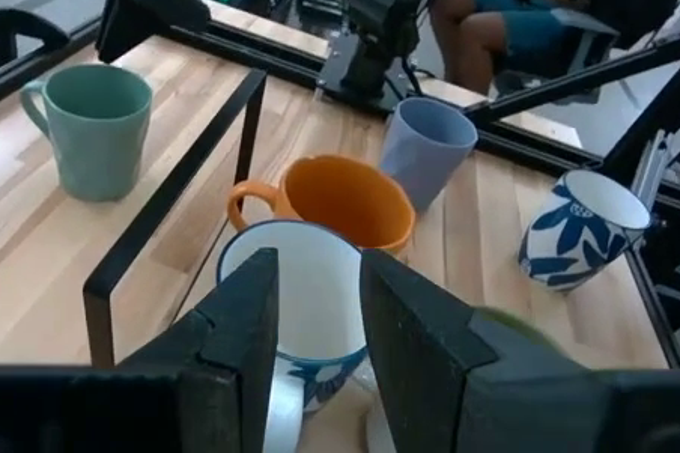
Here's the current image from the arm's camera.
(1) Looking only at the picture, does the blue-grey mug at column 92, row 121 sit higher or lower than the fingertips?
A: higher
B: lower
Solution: A: higher
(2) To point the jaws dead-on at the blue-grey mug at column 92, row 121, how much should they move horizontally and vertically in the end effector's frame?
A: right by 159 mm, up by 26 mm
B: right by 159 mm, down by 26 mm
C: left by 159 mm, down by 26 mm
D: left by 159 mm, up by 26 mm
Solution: C: left by 159 mm, down by 26 mm
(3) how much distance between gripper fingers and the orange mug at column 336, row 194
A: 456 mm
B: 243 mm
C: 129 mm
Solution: B: 243 mm
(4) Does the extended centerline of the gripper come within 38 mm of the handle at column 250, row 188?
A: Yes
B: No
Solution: B: No
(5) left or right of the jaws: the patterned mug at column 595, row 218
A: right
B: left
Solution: A: right
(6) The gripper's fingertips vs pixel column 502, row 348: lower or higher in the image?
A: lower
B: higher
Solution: B: higher
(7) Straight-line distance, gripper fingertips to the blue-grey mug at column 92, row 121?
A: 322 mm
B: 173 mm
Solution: A: 322 mm
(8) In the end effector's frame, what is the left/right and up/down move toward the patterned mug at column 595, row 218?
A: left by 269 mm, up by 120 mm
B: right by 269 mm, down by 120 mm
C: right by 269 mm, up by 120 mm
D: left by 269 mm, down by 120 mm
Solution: B: right by 269 mm, down by 120 mm
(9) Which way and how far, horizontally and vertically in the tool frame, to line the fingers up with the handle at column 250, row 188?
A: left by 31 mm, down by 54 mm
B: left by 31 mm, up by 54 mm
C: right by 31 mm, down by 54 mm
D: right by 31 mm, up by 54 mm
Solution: A: left by 31 mm, down by 54 mm
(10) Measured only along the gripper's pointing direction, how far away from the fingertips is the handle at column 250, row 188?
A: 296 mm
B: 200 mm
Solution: B: 200 mm
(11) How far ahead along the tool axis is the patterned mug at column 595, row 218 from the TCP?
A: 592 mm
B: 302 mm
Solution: B: 302 mm
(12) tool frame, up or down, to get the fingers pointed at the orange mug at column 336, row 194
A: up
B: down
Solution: B: down
